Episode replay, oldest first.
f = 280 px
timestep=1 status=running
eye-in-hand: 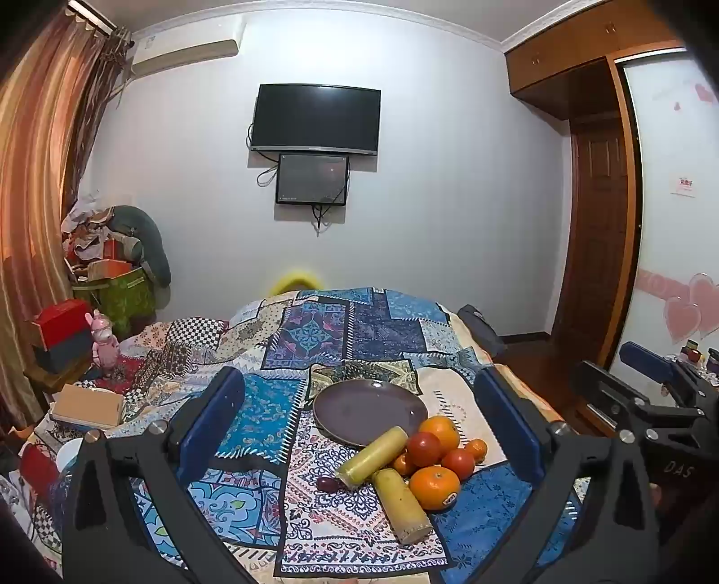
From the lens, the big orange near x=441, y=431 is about 0.34 m away.
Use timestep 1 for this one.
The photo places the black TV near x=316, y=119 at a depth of 1.33 m.
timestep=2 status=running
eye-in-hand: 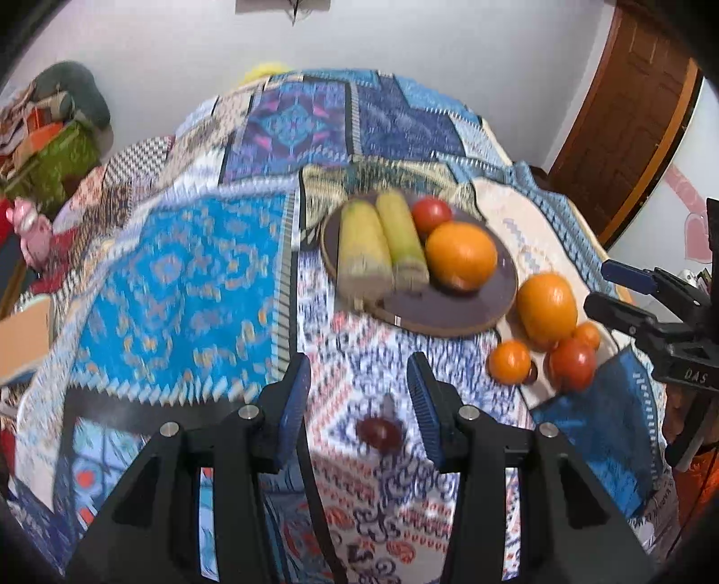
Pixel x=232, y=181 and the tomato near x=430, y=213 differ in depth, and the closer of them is the tomato near x=430, y=213.
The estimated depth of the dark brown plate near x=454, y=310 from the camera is 0.22 m.
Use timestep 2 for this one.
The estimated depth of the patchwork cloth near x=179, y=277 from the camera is 0.21 m.
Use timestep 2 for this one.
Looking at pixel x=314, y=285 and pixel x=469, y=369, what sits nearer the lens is pixel x=469, y=369.
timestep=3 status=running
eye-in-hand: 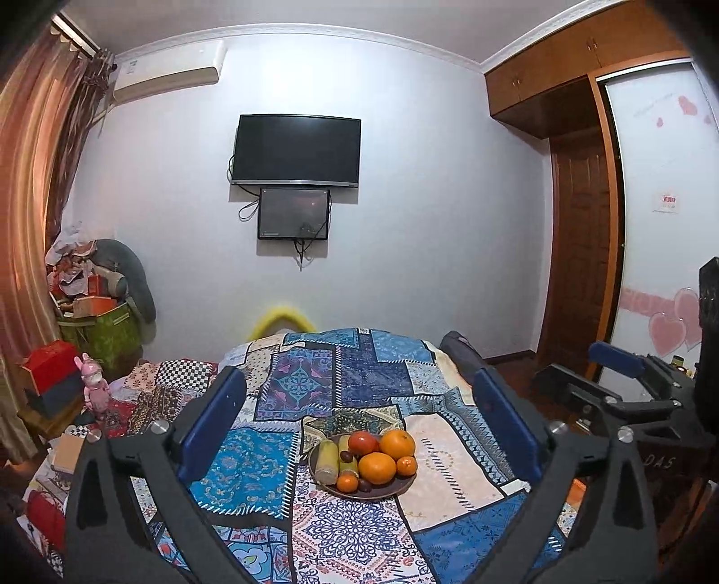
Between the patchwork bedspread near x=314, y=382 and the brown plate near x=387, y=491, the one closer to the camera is the brown plate.
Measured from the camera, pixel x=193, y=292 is 1.44 m away.
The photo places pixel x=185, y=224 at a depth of 1.36 m.
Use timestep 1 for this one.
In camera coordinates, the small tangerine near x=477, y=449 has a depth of 0.32 m.
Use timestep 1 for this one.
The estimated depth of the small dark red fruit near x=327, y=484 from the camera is 0.27 m.
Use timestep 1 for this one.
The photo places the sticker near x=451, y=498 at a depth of 0.24 m.
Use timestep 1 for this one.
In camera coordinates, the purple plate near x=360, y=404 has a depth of 0.47 m.
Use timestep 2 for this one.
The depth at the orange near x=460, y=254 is 0.21 m.
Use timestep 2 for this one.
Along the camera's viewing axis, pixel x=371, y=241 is 0.20 m out.
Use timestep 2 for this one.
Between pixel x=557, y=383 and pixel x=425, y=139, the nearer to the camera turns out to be pixel x=557, y=383.
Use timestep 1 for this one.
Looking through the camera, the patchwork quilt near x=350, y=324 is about 0.78 m away.
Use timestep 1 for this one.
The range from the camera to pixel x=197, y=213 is 1.41 m.
